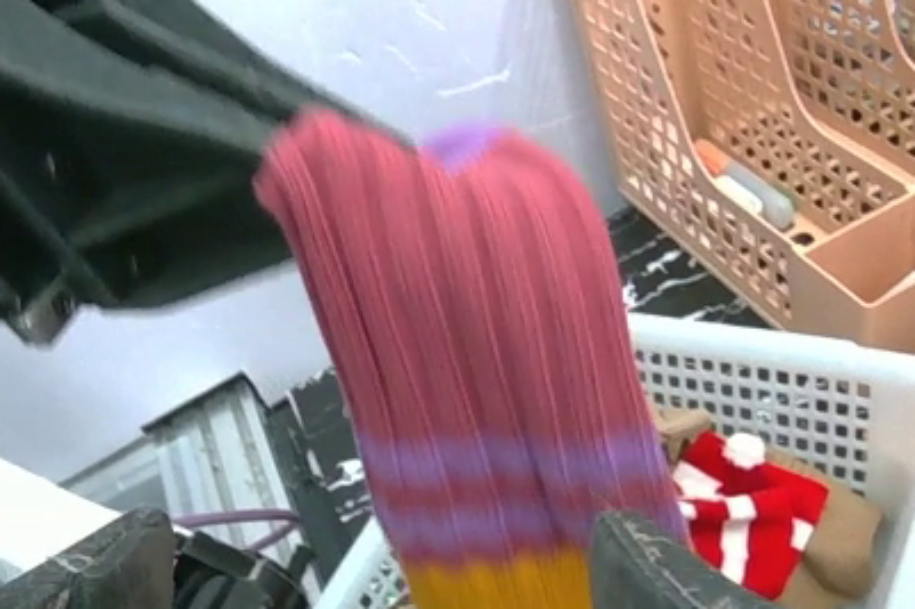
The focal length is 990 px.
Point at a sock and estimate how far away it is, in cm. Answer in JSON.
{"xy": [457, 258], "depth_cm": 18.8}
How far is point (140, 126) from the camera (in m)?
0.20
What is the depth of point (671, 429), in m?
0.50
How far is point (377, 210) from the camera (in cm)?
19.0
